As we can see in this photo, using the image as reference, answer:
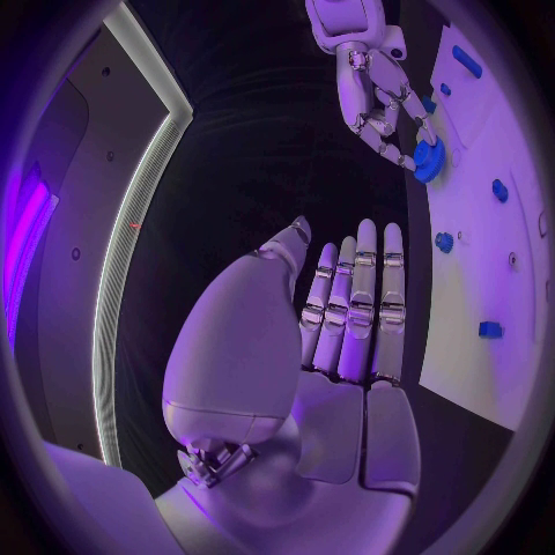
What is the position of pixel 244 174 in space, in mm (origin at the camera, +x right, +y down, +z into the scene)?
(-194, -464, 784)

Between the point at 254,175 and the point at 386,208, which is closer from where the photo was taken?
the point at 386,208

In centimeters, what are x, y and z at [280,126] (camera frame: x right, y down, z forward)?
(0.5, -76.5, 81.1)

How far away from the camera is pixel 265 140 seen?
80.8cm

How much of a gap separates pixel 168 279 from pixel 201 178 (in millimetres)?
538

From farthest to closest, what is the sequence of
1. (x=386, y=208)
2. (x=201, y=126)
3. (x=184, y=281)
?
(x=201, y=126), (x=184, y=281), (x=386, y=208)

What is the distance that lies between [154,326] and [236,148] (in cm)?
99.7

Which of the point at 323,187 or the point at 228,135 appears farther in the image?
the point at 228,135

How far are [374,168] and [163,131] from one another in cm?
156.0

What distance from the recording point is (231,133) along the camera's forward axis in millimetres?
892

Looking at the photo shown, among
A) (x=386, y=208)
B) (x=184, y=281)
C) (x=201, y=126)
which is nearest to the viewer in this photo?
(x=386, y=208)

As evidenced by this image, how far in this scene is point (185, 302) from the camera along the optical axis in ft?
2.320

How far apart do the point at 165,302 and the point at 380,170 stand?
1267 millimetres

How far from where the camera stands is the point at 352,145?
68.5 centimetres

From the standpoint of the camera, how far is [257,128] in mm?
848

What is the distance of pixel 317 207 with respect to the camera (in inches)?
25.98

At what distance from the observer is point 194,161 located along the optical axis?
912 millimetres

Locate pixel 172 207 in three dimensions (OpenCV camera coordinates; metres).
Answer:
(-0.706, -0.378, 0.858)

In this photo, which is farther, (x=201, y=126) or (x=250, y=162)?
(x=201, y=126)

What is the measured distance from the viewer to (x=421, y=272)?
225mm

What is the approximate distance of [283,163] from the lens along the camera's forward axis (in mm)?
744

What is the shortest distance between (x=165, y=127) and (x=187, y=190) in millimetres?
670

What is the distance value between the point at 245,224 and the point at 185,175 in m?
0.659
